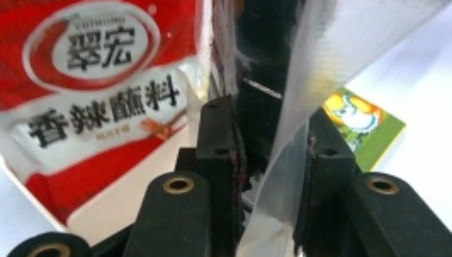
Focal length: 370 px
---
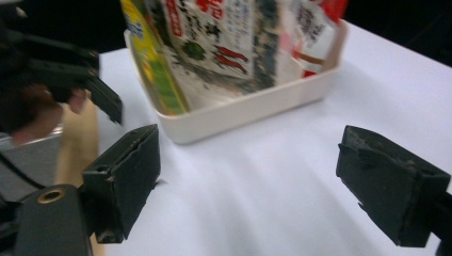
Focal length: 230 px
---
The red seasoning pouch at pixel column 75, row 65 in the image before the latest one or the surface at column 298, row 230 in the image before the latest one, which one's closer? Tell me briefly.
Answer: The surface at column 298, row 230 in the image before the latest one sits closer.
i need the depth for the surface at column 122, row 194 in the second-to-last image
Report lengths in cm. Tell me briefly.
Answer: The surface at column 122, row 194 in the second-to-last image sits about 30.4 cm away.
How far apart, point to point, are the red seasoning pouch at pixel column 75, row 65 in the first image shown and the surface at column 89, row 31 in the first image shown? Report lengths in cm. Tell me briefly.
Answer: My estimate is 2.5 cm.
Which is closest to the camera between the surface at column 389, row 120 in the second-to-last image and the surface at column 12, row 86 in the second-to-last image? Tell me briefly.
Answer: Pretty sure it's the surface at column 12, row 86 in the second-to-last image.
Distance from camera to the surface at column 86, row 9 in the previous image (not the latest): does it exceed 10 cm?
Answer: Yes.
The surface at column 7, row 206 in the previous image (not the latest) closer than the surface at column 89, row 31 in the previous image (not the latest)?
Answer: No.
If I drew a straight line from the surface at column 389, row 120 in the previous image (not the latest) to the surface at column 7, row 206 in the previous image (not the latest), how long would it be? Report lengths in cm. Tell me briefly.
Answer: It comes to 37.0 cm.
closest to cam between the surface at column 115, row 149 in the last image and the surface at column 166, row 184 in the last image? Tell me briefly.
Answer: Pretty sure it's the surface at column 115, row 149 in the last image.
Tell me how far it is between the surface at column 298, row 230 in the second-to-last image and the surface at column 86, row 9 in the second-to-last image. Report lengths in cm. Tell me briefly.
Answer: It comes to 19.0 cm.
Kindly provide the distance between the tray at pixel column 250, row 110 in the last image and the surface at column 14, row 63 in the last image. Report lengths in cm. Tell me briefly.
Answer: I get 20.7 cm.
